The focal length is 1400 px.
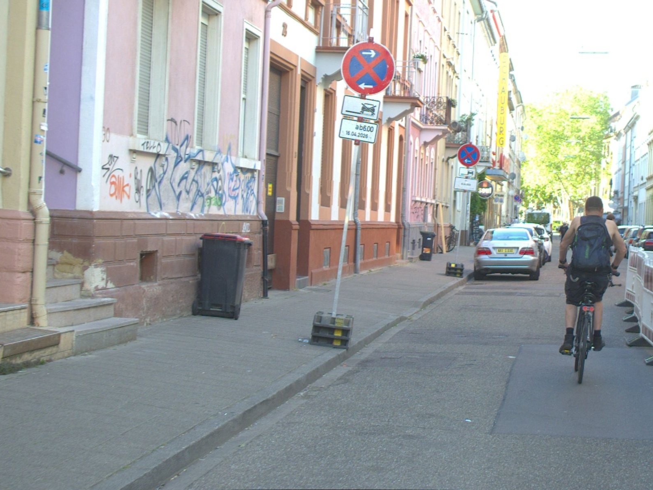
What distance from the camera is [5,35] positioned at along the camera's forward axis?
11913mm

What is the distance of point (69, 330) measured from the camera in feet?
38.7

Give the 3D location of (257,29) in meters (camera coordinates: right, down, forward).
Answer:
(-0.99, -3.08, 20.12)

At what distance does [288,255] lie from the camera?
2412 centimetres

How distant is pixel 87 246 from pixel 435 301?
1157 centimetres

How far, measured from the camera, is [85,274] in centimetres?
1376

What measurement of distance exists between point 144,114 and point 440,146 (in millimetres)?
34730

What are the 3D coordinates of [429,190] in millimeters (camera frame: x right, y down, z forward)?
(3363, -1772, 45863)

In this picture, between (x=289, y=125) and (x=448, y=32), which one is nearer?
(x=289, y=125)

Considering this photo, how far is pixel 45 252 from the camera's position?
1207 centimetres

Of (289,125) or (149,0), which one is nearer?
(149,0)

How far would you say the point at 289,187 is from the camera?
24.1 meters

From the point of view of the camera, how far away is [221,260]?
17354 mm

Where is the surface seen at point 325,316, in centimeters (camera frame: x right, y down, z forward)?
(-1, 95, 1861)

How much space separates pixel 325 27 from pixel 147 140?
1092 centimetres

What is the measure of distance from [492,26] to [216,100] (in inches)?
2311

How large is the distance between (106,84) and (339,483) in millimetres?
6990

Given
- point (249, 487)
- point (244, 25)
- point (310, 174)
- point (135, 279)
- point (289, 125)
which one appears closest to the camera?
point (249, 487)

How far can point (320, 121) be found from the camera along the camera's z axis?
1020 inches

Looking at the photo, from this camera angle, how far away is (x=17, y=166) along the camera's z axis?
1192cm

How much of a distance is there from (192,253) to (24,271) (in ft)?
17.2

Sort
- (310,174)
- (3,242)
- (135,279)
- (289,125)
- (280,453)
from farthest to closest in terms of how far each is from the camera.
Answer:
(310,174), (289,125), (135,279), (3,242), (280,453)

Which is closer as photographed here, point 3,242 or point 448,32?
point 3,242
